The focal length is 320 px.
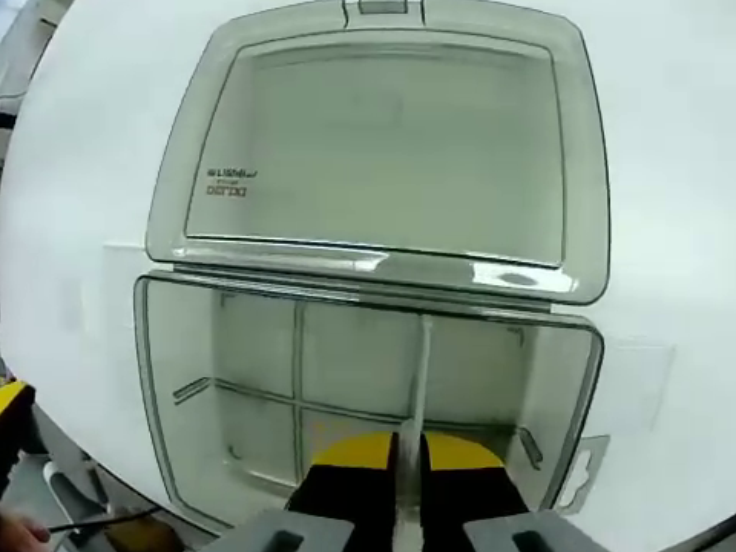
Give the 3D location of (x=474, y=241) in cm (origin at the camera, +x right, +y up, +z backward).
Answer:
(3.7, 1.2, -10.7)

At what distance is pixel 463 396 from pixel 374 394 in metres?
0.04

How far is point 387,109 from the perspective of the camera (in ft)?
0.36

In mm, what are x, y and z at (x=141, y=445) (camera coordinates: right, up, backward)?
(-170, -120, -169)

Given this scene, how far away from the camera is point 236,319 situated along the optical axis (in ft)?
0.47

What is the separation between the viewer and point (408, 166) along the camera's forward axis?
109mm

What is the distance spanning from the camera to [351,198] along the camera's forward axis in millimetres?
112

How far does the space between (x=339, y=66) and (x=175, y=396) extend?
160mm

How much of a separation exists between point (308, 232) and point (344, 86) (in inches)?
2.41

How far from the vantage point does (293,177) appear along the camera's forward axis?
0.372ft

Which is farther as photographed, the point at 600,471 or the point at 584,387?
the point at 600,471

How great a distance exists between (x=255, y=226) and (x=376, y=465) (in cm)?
9.0

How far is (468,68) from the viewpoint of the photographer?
105 mm

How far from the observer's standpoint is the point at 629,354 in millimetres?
111

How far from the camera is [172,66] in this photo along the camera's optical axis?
0.499ft

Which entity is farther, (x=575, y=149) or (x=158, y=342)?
(x=158, y=342)

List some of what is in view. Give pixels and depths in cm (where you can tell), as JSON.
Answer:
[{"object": "white table", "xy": [709, 206]}, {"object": "small printed label", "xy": [227, 180], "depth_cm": 11.5}, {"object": "clear plastic box", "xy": [167, 402]}, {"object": "thin translucent divider", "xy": [420, 376]}]
